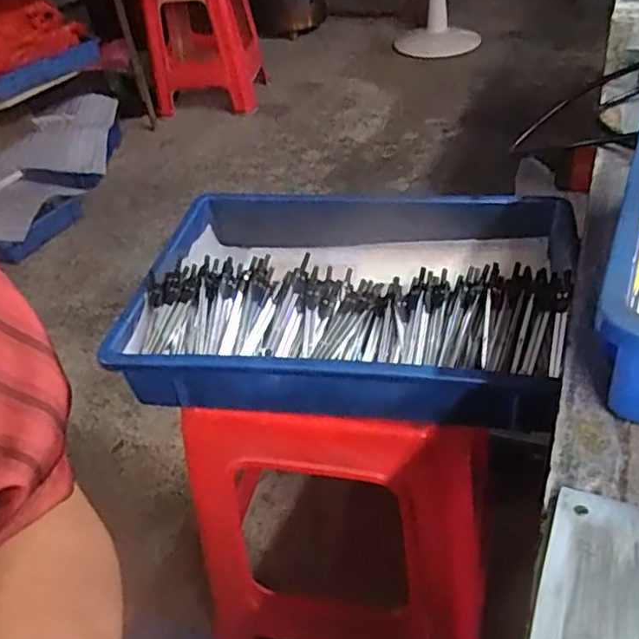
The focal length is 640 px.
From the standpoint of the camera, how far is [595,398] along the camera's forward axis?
1.138 ft

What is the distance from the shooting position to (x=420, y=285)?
56.6 centimetres

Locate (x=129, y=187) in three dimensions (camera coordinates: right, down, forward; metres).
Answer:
(-0.523, -0.365, 1.795)

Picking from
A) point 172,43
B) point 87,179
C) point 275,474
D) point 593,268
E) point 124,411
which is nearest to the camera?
point 593,268

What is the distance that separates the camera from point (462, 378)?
1.639 ft

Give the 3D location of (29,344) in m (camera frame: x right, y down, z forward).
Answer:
(-0.129, 0.011, 0.294)

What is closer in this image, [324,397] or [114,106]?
[324,397]

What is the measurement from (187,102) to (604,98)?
1.647 metres

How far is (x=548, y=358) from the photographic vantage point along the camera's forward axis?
1.775 ft

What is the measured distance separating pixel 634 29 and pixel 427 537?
668mm

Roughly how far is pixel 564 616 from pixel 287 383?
0.325 m

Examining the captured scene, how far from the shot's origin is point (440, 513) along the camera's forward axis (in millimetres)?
614

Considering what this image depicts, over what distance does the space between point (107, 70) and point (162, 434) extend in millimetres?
1332

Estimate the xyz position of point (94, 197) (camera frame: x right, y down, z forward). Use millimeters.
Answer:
(-607, -331, 1764)

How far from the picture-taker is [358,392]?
1.769 feet

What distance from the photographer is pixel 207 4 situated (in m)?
1.921

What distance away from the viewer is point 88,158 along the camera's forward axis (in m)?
1.833

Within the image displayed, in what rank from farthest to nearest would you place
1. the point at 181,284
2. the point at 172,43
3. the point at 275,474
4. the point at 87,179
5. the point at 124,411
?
the point at 172,43, the point at 87,179, the point at 124,411, the point at 275,474, the point at 181,284

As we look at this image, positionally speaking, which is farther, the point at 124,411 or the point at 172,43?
the point at 172,43

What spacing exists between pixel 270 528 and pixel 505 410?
0.585 m

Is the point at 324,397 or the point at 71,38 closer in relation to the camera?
the point at 324,397

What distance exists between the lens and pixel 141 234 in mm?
1664

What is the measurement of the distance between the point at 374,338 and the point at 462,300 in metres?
0.086
